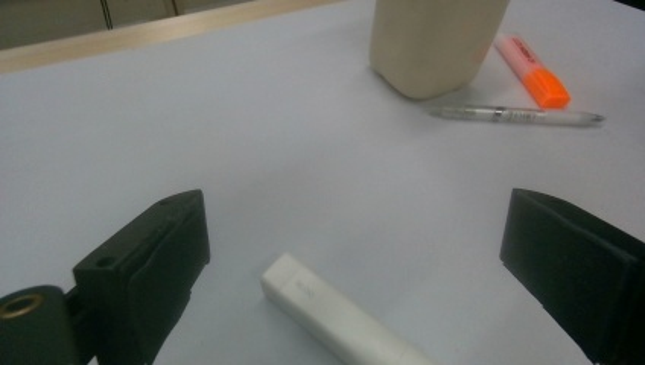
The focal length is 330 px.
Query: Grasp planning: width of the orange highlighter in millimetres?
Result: 23
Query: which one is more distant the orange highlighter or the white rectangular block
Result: orange highlighter
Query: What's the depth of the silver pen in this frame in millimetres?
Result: 270
